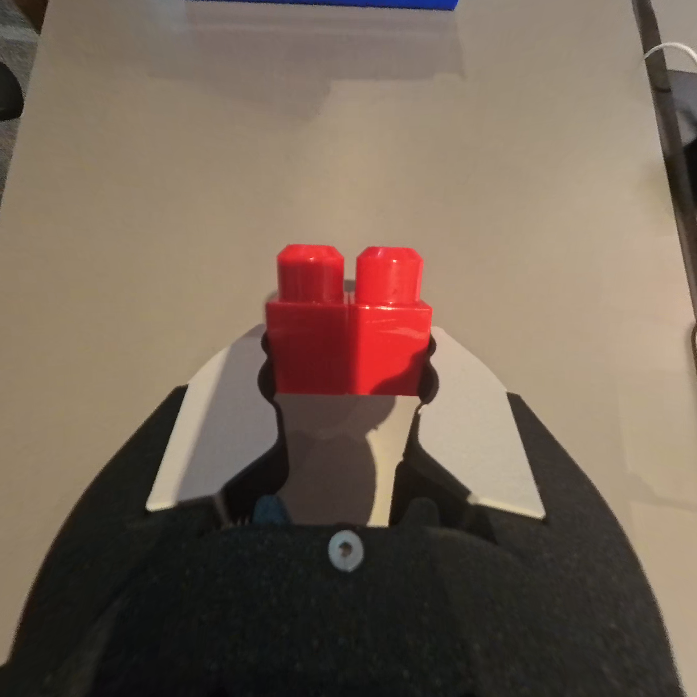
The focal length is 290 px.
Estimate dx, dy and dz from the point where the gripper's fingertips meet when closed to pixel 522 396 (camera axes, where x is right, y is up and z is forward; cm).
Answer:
(14.1, -4.8, 9.2)

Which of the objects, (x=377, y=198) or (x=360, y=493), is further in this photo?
(x=377, y=198)

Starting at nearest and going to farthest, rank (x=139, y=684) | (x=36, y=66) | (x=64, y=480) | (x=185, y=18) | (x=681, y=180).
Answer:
(x=139, y=684) < (x=64, y=480) < (x=36, y=66) < (x=185, y=18) < (x=681, y=180)

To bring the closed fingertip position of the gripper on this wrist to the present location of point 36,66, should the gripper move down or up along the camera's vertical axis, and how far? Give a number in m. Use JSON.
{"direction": "up", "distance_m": 0.225}

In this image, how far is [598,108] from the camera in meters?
0.296

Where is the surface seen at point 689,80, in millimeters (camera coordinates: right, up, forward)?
(367, 288, 314)

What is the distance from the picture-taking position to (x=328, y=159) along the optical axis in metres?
0.256

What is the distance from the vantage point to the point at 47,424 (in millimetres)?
199

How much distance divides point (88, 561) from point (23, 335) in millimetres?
247

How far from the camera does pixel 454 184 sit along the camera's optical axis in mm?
264

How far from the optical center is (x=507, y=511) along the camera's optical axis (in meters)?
0.059

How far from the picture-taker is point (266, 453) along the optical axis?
69mm

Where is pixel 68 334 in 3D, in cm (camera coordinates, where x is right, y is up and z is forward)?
(-20.1, 1.0, 21.0)

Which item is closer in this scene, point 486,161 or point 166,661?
point 166,661

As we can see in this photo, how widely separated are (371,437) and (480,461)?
0.512ft

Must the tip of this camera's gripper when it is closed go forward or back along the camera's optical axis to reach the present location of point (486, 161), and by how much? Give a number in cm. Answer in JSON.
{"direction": "forward", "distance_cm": 12.8}

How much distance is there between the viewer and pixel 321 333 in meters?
0.113

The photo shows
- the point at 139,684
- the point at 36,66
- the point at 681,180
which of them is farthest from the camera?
the point at 681,180

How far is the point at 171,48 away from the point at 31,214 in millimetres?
188

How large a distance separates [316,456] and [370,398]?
59 millimetres

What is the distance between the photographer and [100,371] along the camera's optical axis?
0.682ft

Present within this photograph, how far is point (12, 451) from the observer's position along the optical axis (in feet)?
0.637

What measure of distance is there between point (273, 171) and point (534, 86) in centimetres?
27.7

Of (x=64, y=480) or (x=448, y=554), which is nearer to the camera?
(x=448, y=554)

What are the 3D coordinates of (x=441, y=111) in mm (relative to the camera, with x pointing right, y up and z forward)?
(88, 224, 276)

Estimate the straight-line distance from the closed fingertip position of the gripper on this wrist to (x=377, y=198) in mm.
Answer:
166

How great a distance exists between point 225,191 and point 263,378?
0.214m
